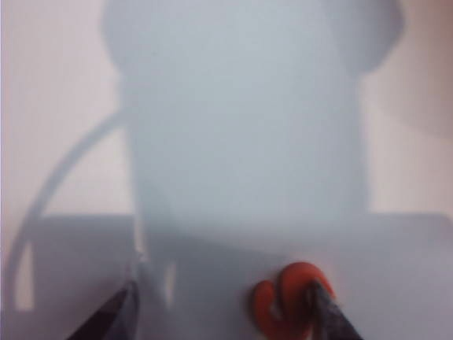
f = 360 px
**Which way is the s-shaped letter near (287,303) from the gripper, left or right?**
right

